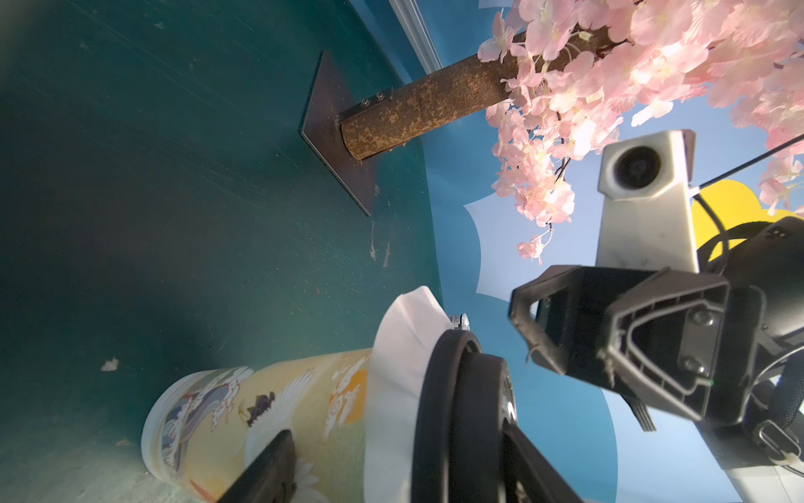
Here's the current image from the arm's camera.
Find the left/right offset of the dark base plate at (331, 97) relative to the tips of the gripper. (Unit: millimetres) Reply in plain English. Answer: The lateral shift required before the jaws line up with the dark base plate is 79 millimetres left.
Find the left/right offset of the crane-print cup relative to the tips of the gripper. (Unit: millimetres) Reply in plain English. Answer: The lateral shift required before the jaws line up with the crane-print cup is 82 millimetres left.
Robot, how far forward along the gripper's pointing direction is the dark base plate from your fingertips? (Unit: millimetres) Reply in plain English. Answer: Measured along the approach axis, the fingertips are short of the dark base plate by 316 millimetres.
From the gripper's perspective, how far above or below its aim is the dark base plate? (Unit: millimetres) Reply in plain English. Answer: Measured in the wrist cam image, the dark base plate's vertical distance from the end effector's aim line is 102 millimetres up.
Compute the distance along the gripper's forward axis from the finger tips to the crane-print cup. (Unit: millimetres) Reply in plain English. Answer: Ignoring sideways offset, the crane-print cup is ahead of the fingertips along the gripper's axis by 25 millimetres.
